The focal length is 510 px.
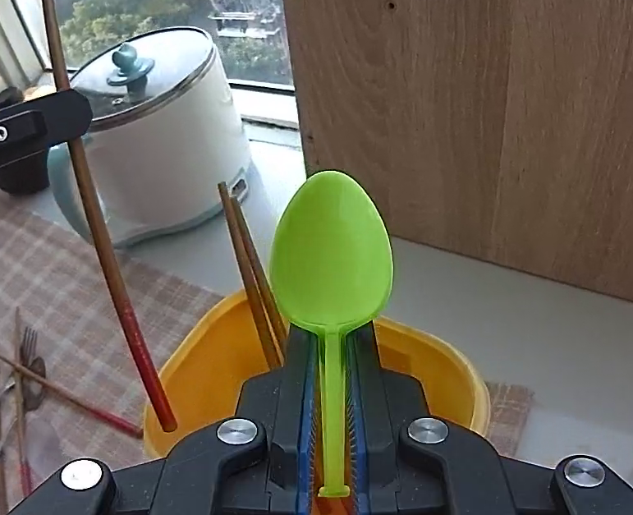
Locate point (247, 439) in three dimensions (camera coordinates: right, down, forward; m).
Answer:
(-0.012, 0.031, 0.081)

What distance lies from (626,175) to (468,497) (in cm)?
30.5

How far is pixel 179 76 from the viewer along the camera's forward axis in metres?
0.401

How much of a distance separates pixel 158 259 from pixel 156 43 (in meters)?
0.218

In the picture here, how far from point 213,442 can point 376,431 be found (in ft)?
0.089

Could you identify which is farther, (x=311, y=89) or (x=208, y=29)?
(x=208, y=29)

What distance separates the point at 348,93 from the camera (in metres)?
0.371

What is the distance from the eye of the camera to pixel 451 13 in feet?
0.938

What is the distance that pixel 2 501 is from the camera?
1.092 feet

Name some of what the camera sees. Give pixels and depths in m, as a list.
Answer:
- yellow plastic tub [209,371]: 0.261 m
- green plastic spoon [332,256]: 0.122 m

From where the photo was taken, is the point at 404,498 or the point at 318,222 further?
the point at 318,222

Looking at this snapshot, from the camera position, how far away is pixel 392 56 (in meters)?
0.330

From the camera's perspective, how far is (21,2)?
684 millimetres

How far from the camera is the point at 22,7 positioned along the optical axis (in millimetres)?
694

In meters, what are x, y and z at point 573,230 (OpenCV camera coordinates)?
(0.192, -0.017, 0.344)

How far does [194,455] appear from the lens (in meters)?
0.077

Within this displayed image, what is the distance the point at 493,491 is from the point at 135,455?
0.351 meters

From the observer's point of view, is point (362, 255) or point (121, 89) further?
point (121, 89)
